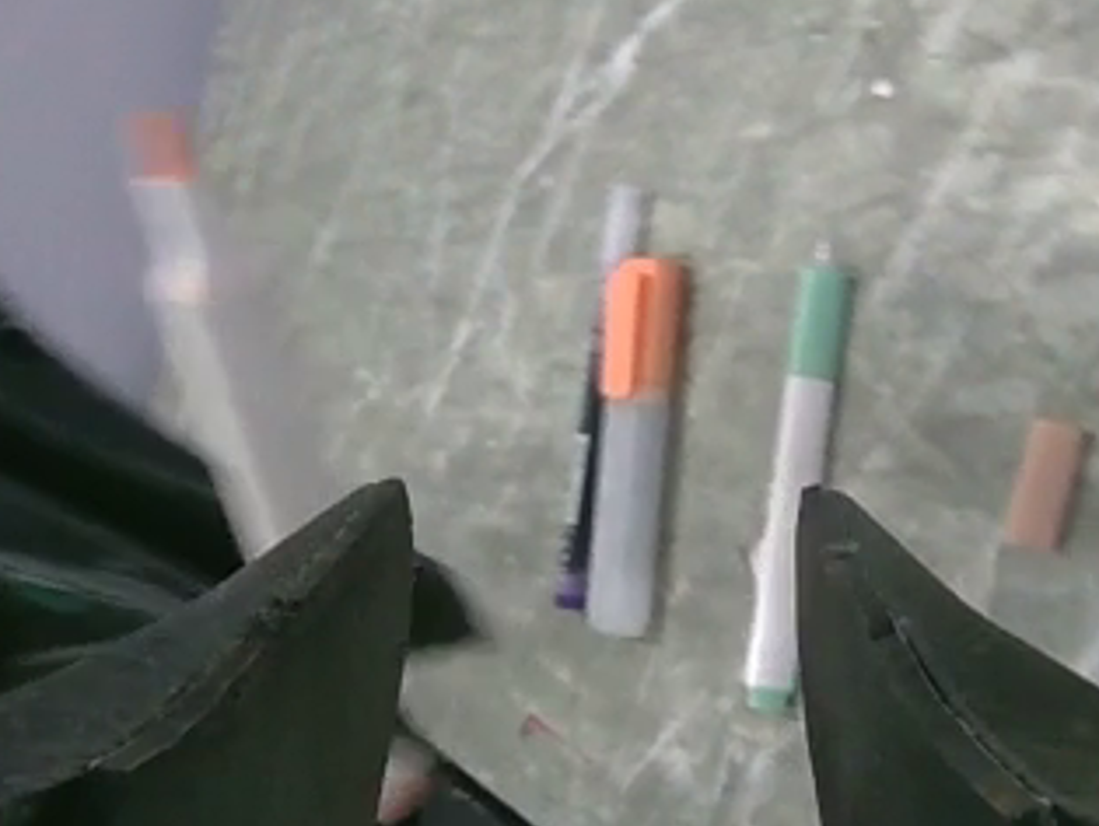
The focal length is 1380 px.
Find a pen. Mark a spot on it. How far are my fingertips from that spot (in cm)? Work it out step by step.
Where the fingertips would meet: pixel (596, 522), depth ≈ 14.9 cm
Pen: pixel (824, 288), depth ≈ 38.1 cm
Ahead = object depth − fingertip depth = 38.1 − 14.9 = 23.2 cm
Right of the fingertips ≈ 5.5 cm
Down from the fingertips ≈ -3.6 cm
Total distance = √(ahead² + right² + down²) = √(23.2² + 5.5² + (-3.6)²) = 24.1 cm
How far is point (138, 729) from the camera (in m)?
0.08
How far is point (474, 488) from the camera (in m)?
0.52
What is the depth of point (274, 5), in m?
0.71
